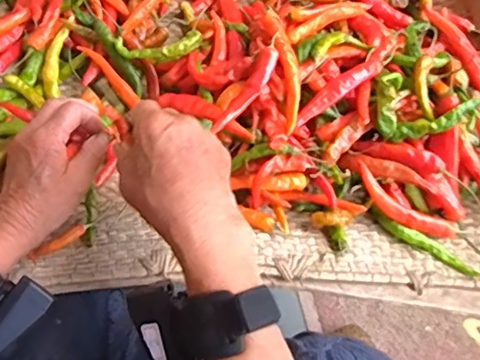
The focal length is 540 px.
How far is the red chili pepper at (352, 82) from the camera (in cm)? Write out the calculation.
Edges: (296, 124), (396, 42)
True size ≈ 12.3 cm
Apparent size = √((396 - 296)² + (124 - 42)²) = 129 px
Distance from the camera = focal length × true size / apparent size = 540 × 12.3 / 129 = 51.5 cm
